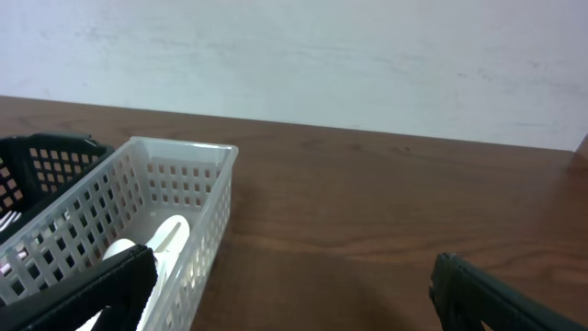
The arm's lateral step to align the jaws with the black container at (48,160) is 26.9 cm to the left.
Straight-line range from the fingertips to the white container at (162,178): 29.4 cm.
The estimated depth of the black container at (48,160) from the camera is 32.4 cm.
